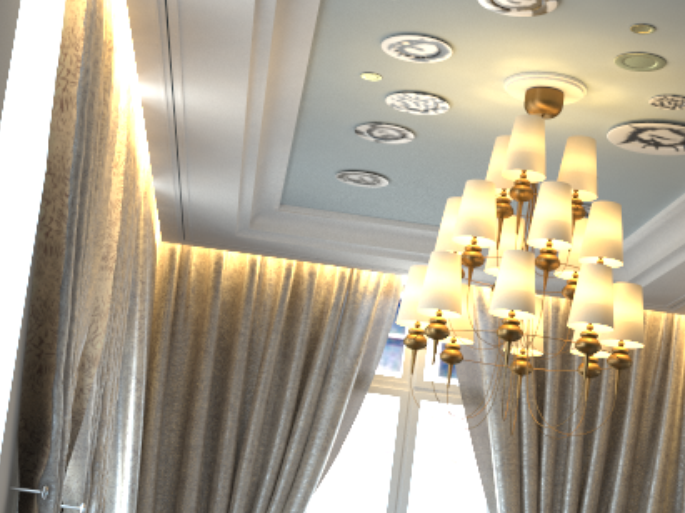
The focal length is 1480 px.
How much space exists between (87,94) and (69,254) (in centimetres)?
79

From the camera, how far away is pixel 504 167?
876 centimetres

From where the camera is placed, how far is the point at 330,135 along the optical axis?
35.1 ft

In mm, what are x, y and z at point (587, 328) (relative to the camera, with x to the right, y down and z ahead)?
(1369, 410, 8331)

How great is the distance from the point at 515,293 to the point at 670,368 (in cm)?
617

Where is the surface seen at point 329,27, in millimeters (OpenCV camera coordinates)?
(-81, -1315, 8642)

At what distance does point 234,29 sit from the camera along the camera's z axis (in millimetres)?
8105

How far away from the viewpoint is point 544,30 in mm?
8305

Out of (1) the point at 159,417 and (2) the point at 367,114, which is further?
(1) the point at 159,417

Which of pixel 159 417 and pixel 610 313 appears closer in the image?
pixel 610 313

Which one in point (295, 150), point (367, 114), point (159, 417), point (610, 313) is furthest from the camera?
point (159, 417)

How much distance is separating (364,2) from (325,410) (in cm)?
591

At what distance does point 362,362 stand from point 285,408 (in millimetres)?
893

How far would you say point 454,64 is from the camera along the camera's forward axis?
898 cm

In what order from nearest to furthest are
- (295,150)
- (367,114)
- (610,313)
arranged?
(610,313)
(367,114)
(295,150)

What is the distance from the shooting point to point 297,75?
369 inches

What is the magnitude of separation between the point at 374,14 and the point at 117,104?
1.79 meters

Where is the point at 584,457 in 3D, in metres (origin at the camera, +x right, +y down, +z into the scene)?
(2.26, 1.88, 13.85)

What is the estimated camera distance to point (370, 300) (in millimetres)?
13780

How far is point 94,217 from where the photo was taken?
802 cm

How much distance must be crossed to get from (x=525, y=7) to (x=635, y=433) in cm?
667

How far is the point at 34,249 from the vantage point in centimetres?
719
